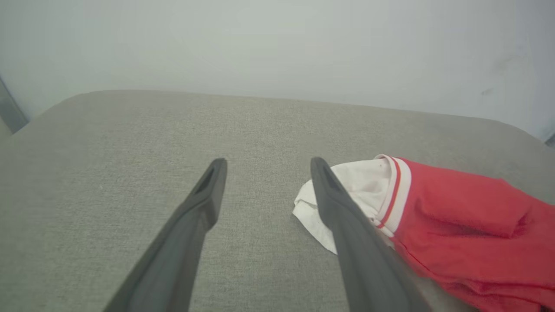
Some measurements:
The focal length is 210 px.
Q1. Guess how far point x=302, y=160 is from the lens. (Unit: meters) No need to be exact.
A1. 0.29

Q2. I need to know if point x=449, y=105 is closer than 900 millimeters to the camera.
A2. Yes.

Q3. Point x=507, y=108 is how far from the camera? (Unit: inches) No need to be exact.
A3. 28

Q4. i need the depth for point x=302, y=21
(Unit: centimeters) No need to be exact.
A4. 50

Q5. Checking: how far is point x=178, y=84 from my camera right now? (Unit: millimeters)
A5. 572

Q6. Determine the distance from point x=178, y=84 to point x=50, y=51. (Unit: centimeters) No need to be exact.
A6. 31

